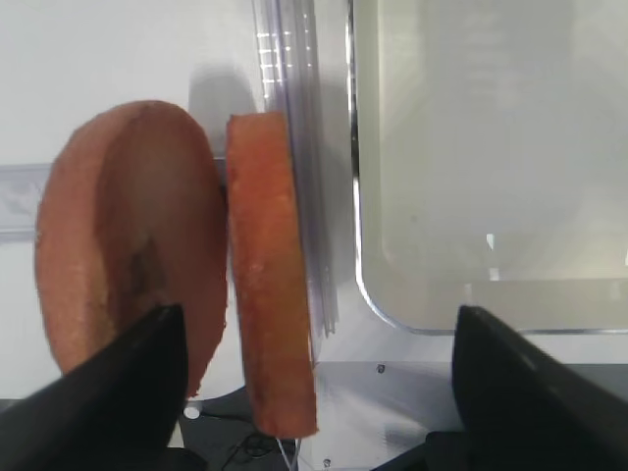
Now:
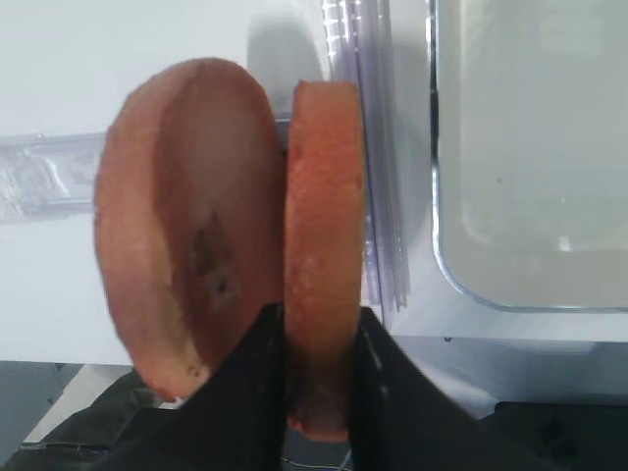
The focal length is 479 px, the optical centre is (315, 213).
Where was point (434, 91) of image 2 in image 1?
[355, 138]
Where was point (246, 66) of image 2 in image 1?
[188, 108]
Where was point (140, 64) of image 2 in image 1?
[85, 100]
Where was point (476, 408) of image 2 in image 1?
[408, 439]
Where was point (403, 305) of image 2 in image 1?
[332, 332]
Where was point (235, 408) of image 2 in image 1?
on the gripper
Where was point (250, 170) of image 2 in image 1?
[187, 202]
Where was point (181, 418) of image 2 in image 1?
on the gripper
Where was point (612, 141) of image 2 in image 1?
[506, 186]
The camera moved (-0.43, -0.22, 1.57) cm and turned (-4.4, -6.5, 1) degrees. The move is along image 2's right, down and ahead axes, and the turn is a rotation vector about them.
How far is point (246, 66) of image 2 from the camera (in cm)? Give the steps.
Match in image 1: (188, 108)
Lens distortion: small
With the camera's turn undone = (188, 108) rotated by (4.4, 6.5, -1) degrees = (241, 73)
Parallax in y = 73 - 66 = 7 px, too small to triangulate
Depth ≈ 17.6 cm
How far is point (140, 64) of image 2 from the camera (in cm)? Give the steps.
Match in image 1: (85, 100)
Lens distortion: small
With the camera's turn undone = (85, 100) rotated by (4.4, 6.5, -1) degrees = (143, 70)
Parallax in y = 70 - 64 = 6 px, too small to triangulate
Depth ≈ 18.4 cm
